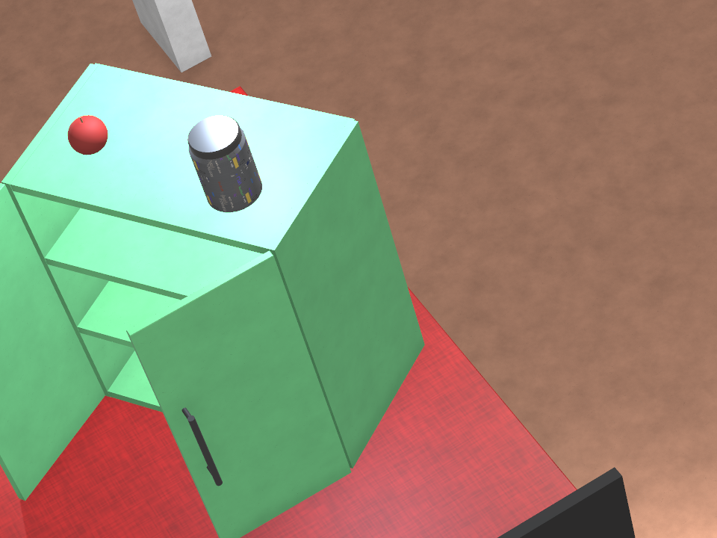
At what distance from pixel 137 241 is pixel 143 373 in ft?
1.17

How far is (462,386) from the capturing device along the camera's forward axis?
369.7 cm

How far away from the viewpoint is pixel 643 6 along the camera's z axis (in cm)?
511.1

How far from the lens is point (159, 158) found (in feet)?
11.24

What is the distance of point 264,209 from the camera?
10.846ft

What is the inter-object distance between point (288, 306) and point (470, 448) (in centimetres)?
46.6

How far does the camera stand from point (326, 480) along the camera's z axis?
141.98 inches

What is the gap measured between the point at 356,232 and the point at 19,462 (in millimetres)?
701

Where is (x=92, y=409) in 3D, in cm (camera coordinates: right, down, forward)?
(-45.1, 23.7, 382.4)

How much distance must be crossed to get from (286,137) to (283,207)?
14.4cm

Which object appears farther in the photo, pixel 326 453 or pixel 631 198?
pixel 631 198

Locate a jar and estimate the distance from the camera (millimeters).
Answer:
(224, 164), 3235 millimeters

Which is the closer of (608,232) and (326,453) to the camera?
(326,453)

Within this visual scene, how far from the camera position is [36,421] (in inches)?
145.60

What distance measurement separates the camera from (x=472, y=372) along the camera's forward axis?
371.3cm

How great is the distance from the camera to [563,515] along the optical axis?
10.683ft

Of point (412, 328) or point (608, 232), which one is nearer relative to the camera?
point (412, 328)

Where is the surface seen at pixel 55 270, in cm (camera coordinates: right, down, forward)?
(-48.6, 0.3, 361.9)
